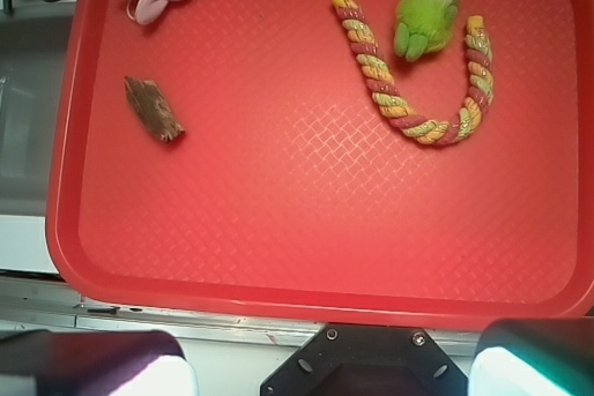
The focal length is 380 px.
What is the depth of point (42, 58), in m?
0.297
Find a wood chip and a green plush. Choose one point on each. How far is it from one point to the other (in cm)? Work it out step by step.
Wood chip: pixel (154, 109), depth ≈ 27.3 cm
Green plush: pixel (425, 14), depth ≈ 25.8 cm
Gap across the image ≈ 20.3 cm
Depth gap = 27.3 − 25.8 = 1.5 cm
Distance = √(gap across the image² + depth gap²) = √(20.3² + 1.5²) = 20.4 cm
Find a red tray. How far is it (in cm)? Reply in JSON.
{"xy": [311, 225], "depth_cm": 27.8}
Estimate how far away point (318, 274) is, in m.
0.276
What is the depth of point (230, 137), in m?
0.285
